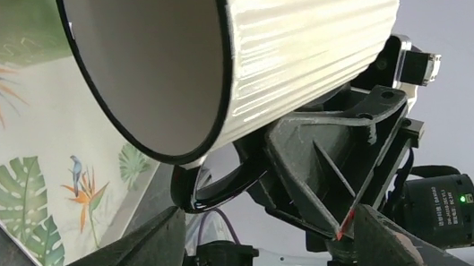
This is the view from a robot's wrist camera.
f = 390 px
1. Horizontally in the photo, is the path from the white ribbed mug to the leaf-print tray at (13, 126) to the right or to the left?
left
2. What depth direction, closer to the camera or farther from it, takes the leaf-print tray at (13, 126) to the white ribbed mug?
closer
